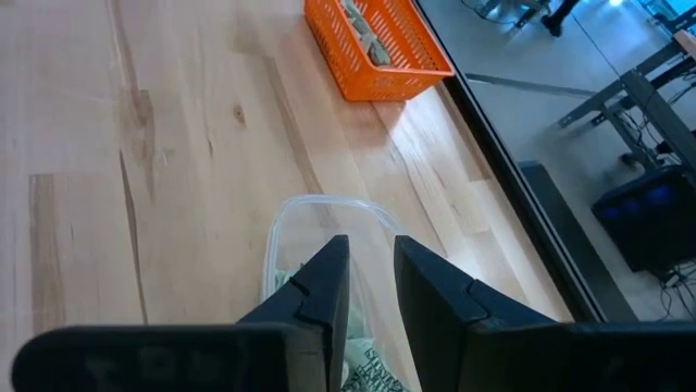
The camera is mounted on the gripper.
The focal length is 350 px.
Question: Find the depth of the surface at x=378, y=53. Answer in inches. Roughly is fine. Answer in a sentence.
Answer: Measured from the camera, the surface at x=378, y=53 is 15 inches away.

Question: Determine whether the surface at x=439, y=136 is located at a distance greater than 9 inches from the camera.
Answer: Yep.

Question: what is distance of the surface at x=542, y=15 to the camera
Answer in inches. Roughly is fine. Answer in a sentence.
Answer: The surface at x=542, y=15 sits 140 inches from the camera.

Question: Could you estimate how far the surface at x=536, y=98 is from the camera? Answer in inches. Roughly is fine. Answer in a sentence.
Answer: Measured from the camera, the surface at x=536, y=98 is 105 inches away.

Question: How far off is the surface at x=108, y=45 from the surface at x=439, y=136? Answer in inches. Roughly is fine. Answer in a sentence.
Answer: The distance from the surface at x=439, y=136 to the surface at x=108, y=45 is 12 inches.

Question: What's the distance from my viewpoint to the surface at x=200, y=81? Answer in inches. Roughly is fine. Answer in a sentence.
Answer: Relative to the camera, the surface at x=200, y=81 sits at a depth of 11 inches.

